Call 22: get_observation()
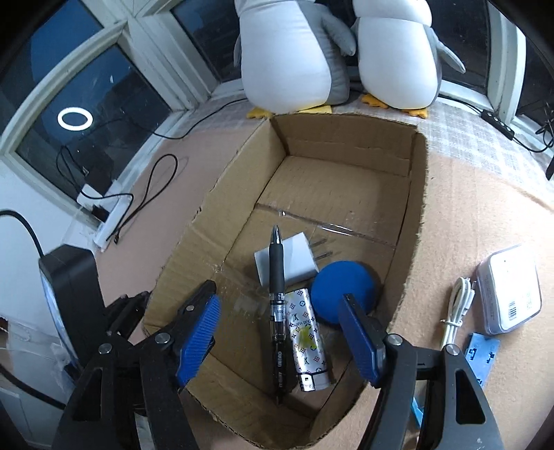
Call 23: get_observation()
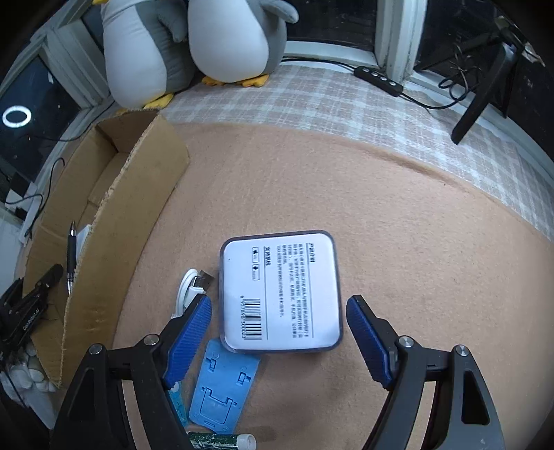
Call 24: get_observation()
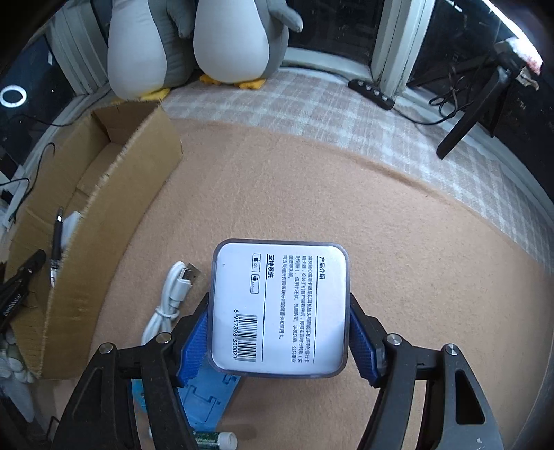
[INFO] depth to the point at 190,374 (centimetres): 6.9
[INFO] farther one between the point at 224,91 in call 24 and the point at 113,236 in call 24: point at 224,91 in call 24
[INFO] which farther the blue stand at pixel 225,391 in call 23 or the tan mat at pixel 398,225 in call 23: tan mat
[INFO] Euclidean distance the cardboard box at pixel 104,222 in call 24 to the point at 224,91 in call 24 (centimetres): 23.2
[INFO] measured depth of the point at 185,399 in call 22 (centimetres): 17.3
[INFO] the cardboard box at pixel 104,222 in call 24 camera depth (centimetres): 11.5
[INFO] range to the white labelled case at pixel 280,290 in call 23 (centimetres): 11.6
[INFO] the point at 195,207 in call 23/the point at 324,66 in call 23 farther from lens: point at 324,66 in call 23
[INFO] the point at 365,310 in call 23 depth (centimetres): 9.4
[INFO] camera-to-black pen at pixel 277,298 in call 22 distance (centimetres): 15.7
